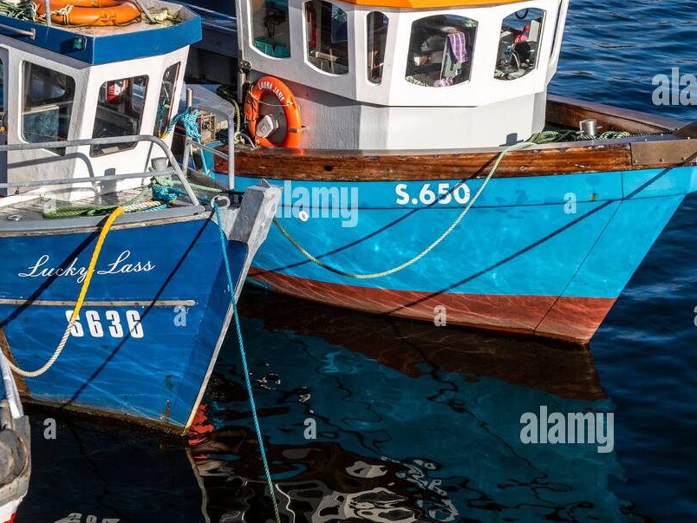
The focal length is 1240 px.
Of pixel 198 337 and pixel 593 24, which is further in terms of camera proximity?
pixel 593 24

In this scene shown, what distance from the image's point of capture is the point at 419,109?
13320 millimetres

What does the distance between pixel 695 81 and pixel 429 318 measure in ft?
33.3

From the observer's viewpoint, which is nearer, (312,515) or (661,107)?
(312,515)

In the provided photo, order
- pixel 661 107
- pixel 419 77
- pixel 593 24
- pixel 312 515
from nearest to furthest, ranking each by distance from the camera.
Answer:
1. pixel 312 515
2. pixel 419 77
3. pixel 661 107
4. pixel 593 24

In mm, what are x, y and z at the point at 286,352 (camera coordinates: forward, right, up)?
(13712, -687, -1007)

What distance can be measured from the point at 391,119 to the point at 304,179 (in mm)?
1151

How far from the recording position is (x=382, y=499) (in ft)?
36.9

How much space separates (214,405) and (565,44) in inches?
546

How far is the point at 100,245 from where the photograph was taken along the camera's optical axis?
10.9 meters

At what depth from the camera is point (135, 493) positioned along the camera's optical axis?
11078 mm

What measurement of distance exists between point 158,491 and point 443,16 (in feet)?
18.5

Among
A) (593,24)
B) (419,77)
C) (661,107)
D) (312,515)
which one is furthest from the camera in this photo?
(593,24)

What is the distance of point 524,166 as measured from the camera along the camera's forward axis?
40.9ft

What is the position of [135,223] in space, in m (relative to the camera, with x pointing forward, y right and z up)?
(10.80, -1.86, 0.33)

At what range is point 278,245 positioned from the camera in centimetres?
1386

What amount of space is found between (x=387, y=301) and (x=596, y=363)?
2.40 m

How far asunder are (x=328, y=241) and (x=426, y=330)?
1637 millimetres

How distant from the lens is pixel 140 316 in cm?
1138

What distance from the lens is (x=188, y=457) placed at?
1168 centimetres

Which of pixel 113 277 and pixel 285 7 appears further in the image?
pixel 285 7

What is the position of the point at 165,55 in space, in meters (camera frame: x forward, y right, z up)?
(12.04, -1.79, 2.01)

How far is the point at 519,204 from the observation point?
12771 millimetres
